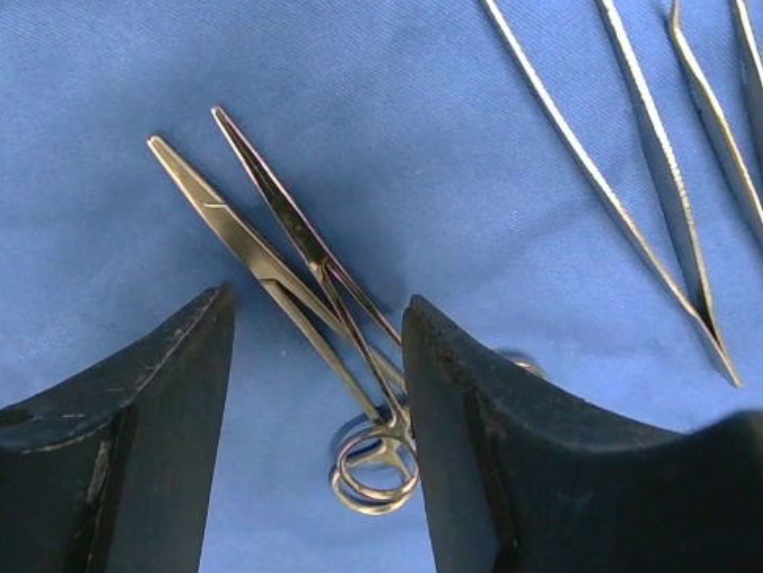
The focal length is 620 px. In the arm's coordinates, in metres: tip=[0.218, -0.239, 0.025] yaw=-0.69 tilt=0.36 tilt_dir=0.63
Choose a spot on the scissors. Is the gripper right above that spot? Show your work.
Scissors: pixel (384, 443)
Going straight down, the gripper lands at: (313, 295)
Offset right in the picture ≈ 0.020 m
Offset up in the picture ≈ -0.056 m
Picture right, in the arm's axes = (cos(yaw), sin(yaw)) = (cos(-0.69), sin(-0.69)) = (0.771, -0.637)
Picture up, in the arm's axes = (-sin(yaw), cos(yaw)) = (0.637, 0.771)
Move = offset right · picture right + offset up · picture up = 0.020 · (0.771, -0.637) + (-0.056) · (0.637, 0.771) = (-0.020, -0.056) m
New position = tip + move = (0.218, -0.239) + (-0.020, -0.056) = (0.198, -0.295) m
Distance to move = √((-0.020)² + (-0.056)²) = 0.059 m
Lined up (within 0.02 m)? 0.059 ≥ 0.02, so no
